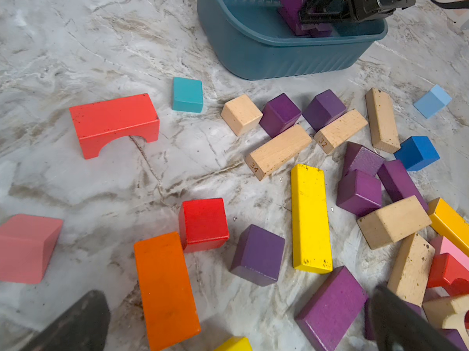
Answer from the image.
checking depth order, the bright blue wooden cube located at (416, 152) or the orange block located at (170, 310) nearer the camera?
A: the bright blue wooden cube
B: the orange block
B
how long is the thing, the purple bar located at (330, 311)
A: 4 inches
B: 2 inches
B
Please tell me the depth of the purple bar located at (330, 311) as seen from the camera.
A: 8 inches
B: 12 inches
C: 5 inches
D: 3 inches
A
